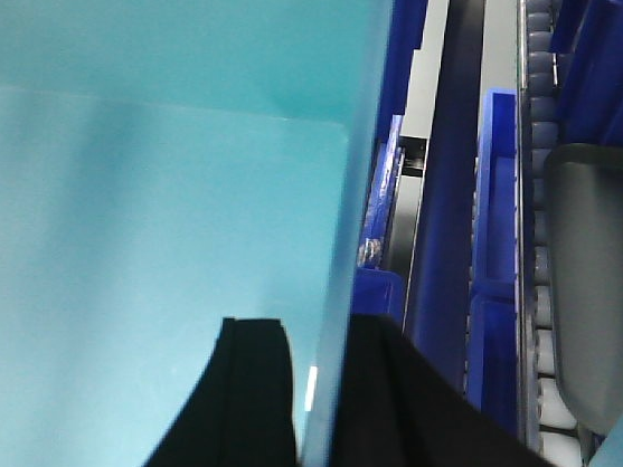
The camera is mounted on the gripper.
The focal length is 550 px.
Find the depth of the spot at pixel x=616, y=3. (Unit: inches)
About 14.2 inches.
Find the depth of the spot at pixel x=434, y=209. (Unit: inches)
About 18.1 inches.
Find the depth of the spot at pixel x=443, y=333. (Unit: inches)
About 15.8 inches.
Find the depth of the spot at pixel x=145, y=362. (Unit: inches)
About 8.2 inches.
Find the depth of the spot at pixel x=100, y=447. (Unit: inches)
About 8.3 inches.
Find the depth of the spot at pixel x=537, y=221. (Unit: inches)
About 18.6 inches.
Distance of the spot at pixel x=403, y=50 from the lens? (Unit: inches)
About 18.0 inches.
